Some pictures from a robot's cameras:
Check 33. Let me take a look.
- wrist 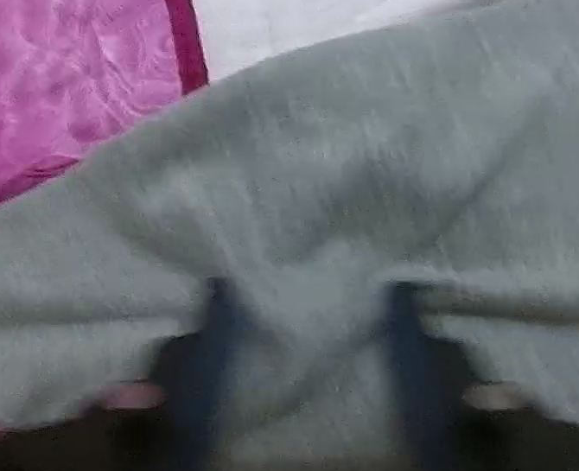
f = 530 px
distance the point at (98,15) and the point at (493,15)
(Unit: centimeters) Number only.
11.7
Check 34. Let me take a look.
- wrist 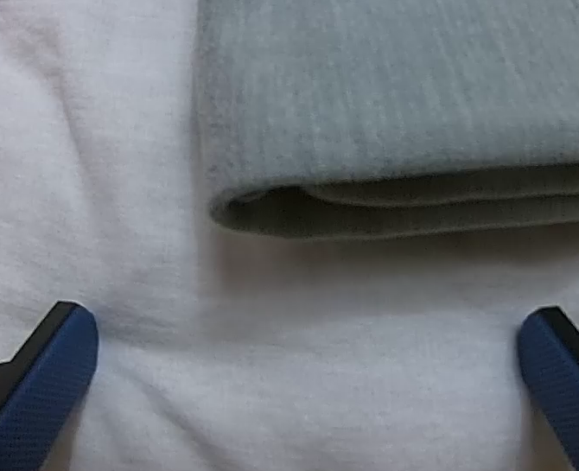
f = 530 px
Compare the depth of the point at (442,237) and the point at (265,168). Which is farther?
point at (442,237)
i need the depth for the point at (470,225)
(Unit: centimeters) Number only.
9.7
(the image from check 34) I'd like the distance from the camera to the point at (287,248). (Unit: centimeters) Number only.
10.8
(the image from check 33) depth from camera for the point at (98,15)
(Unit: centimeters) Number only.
14.7
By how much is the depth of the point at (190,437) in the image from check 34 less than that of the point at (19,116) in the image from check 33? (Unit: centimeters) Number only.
4.2
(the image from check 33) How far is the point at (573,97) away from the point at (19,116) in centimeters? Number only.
15.3
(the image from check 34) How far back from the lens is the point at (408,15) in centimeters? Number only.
9.1
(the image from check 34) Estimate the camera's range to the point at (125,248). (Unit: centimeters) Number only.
10.7
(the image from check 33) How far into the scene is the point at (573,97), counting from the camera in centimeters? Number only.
11.5
